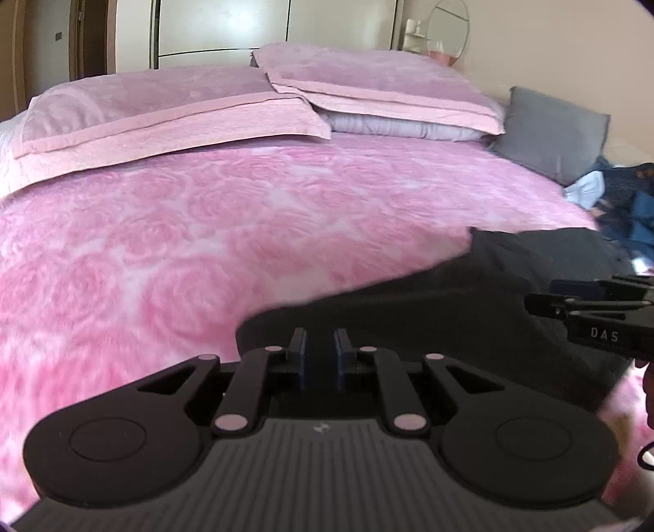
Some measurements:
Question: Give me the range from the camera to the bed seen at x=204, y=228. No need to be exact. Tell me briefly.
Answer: Around 36 centimeters.

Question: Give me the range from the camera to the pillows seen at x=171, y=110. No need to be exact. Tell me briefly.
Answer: Around 49 centimeters.

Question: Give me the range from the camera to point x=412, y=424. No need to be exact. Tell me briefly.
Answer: Around 6 centimeters.

